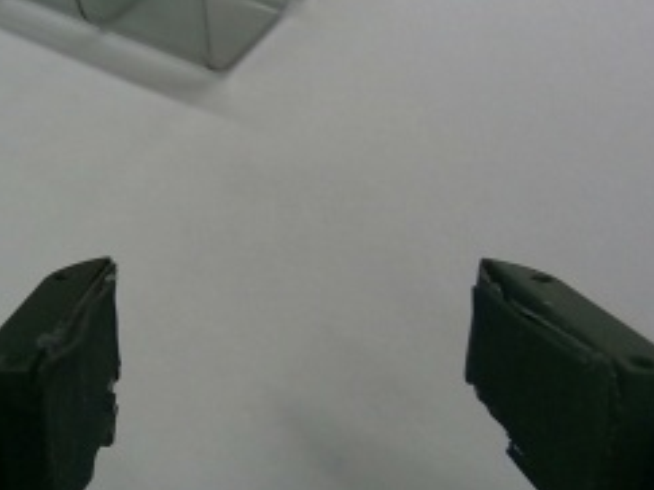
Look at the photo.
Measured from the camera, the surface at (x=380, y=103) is 216 millimetres away.
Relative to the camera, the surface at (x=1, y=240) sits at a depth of 173 millimetres.
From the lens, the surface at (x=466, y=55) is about 234 millimetres away.
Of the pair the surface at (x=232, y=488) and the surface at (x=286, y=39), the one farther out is the surface at (x=286, y=39).
